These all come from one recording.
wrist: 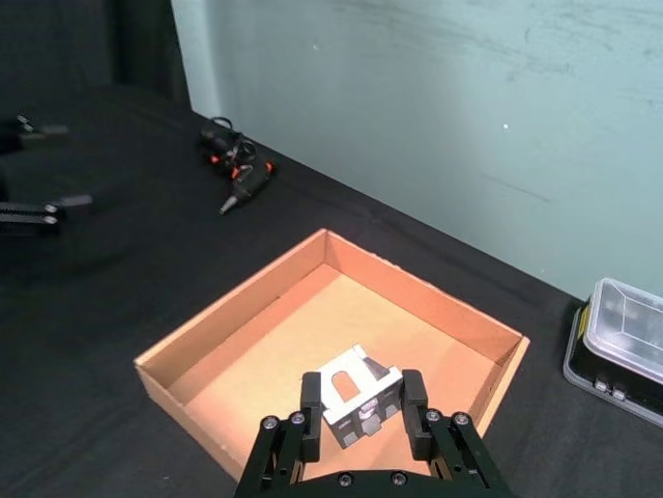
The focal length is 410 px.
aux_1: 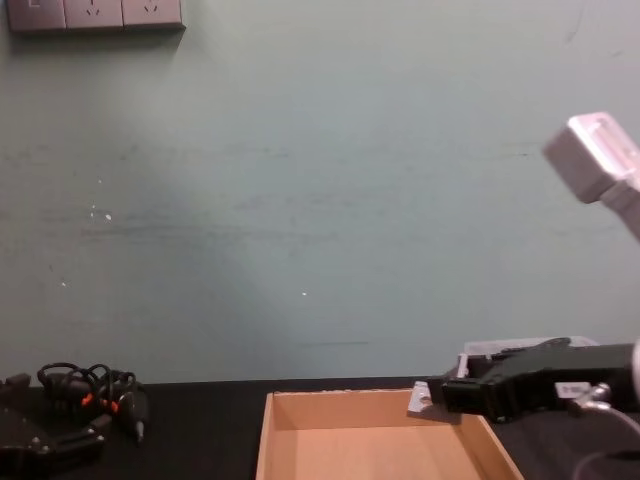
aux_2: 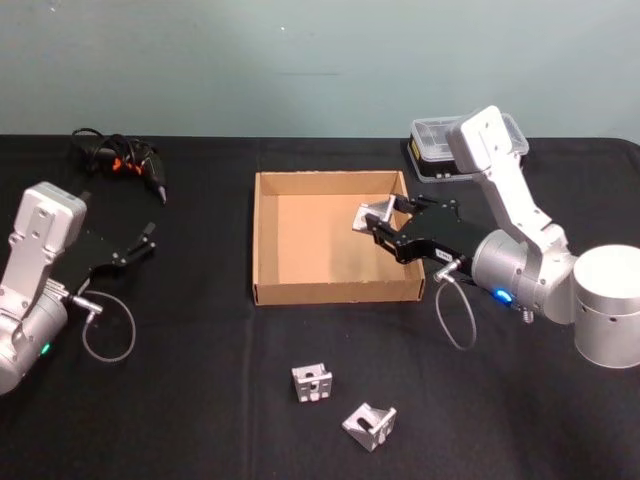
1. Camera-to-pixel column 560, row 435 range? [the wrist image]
Pixel column 560, row 435 sits about 29.4 cm away.
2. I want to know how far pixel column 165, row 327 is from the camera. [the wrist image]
About 33.5 cm from the camera.
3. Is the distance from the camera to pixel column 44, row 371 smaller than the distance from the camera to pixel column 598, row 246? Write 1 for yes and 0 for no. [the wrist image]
1
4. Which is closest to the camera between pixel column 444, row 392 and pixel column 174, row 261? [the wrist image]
Pixel column 444, row 392 is the nearer one.
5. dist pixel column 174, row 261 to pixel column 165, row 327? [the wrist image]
Looks like 8.0 cm.
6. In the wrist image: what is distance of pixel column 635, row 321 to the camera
Roughly 31.9 cm from the viewpoint.
